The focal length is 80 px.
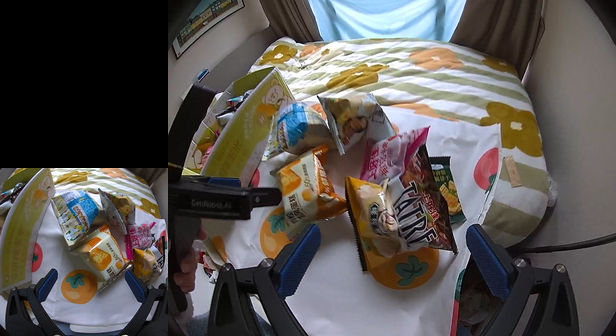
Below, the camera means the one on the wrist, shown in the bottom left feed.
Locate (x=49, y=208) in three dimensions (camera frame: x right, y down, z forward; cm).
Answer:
(-10.6, -12.5, 19.6)

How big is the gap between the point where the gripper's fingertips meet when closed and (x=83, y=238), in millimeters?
55

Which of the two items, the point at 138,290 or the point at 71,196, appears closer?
the point at 138,290

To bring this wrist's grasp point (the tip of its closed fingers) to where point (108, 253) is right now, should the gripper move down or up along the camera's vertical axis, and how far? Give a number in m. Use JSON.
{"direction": "up", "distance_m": 0.023}

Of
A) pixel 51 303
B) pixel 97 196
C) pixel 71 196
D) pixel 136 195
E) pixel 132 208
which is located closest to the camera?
pixel 71 196

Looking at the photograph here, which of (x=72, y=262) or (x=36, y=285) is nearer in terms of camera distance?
(x=36, y=285)

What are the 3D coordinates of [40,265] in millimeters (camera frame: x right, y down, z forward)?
(-111, 34, 181)

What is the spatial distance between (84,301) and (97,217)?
20.3cm

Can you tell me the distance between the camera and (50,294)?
172mm

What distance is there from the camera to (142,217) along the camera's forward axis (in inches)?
7.93

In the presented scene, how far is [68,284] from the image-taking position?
0.585ft

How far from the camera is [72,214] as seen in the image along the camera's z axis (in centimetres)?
12.3

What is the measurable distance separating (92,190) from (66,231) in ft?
1.53

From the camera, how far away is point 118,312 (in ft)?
0.55

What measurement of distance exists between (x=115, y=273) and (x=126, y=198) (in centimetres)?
16.6

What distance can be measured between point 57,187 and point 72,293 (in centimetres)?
63.8

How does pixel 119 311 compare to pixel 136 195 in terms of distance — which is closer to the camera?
pixel 119 311

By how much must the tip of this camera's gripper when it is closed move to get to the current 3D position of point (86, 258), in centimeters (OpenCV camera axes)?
(-0.8, -1.5, 0.2)

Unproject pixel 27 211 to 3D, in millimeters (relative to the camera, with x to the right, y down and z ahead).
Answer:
(-130, -87, 128)

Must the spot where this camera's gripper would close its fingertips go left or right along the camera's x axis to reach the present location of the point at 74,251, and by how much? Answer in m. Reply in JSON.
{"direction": "left", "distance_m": 0.030}

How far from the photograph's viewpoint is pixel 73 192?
0.12 metres

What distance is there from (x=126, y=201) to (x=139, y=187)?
734 millimetres

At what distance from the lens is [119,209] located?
138 mm

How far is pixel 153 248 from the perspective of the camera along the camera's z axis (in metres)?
0.13

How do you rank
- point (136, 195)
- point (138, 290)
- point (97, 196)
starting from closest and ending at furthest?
point (138, 290), point (97, 196), point (136, 195)

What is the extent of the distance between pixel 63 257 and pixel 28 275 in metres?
0.12

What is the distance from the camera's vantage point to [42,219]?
19.7 centimetres
